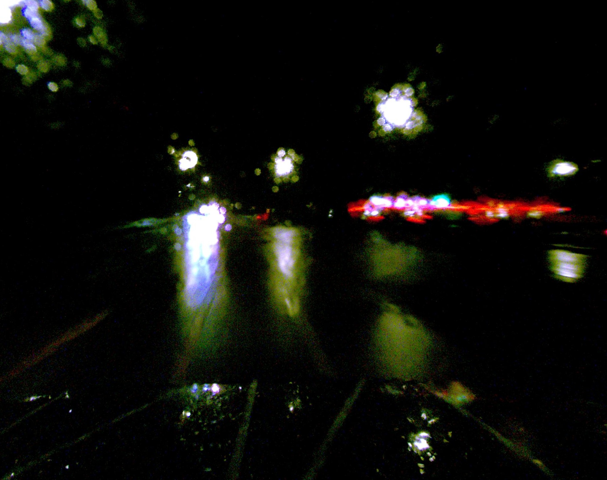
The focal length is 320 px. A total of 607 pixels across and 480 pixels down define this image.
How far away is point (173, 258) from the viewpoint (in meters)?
12.4

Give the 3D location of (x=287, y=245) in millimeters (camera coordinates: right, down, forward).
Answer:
(-1029, 280, 17390)

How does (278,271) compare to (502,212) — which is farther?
(502,212)

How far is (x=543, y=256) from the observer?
13.9m

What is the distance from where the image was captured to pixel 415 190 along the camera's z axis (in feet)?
91.1

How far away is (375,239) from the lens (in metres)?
21.2

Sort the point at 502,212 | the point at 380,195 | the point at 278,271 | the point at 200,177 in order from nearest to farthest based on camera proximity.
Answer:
1. the point at 278,271
2. the point at 380,195
3. the point at 502,212
4. the point at 200,177

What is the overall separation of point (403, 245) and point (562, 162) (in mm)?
8687

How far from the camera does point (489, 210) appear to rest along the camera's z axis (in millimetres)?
52707

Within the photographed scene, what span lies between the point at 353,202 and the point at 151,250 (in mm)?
31367

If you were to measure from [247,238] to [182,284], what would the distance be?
13.1 meters

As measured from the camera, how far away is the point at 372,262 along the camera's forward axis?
11334 mm

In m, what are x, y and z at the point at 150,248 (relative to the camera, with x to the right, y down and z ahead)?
(-7.94, 0.46, 15.55)

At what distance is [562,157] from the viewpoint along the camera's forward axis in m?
17.0

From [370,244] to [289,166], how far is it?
1267 inches

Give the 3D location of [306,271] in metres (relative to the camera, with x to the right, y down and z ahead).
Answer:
(0.02, 0.91, 9.47)

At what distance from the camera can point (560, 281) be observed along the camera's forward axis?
8.91 m

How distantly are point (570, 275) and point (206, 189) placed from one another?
56.0 metres

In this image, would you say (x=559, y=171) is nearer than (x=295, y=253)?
No

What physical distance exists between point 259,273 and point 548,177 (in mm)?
16960

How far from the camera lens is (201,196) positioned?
2775 inches

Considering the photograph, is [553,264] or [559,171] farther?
[559,171]

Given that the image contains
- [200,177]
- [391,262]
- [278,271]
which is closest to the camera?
[278,271]
